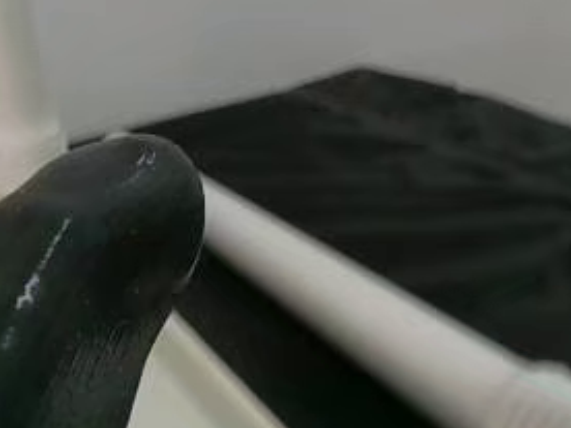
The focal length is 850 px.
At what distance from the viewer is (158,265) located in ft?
0.29

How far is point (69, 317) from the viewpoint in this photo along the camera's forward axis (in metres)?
0.07

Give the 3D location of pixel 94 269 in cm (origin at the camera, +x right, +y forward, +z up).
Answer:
(-1.6, 7.4, -0.5)

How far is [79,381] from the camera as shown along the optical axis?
0.07 m

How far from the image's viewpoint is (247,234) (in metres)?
0.42

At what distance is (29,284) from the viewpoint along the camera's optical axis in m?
0.07

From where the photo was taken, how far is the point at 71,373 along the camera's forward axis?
2.77 inches

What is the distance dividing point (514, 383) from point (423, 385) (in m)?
0.04

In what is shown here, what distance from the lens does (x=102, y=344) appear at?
0.249ft

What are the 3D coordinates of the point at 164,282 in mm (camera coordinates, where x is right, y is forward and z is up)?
(-13, 91, -7)

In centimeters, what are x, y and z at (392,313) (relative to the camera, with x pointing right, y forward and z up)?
(4.3, 33.8, -3.9)

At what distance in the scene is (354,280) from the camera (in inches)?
14.41

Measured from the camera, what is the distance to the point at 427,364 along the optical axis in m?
0.31
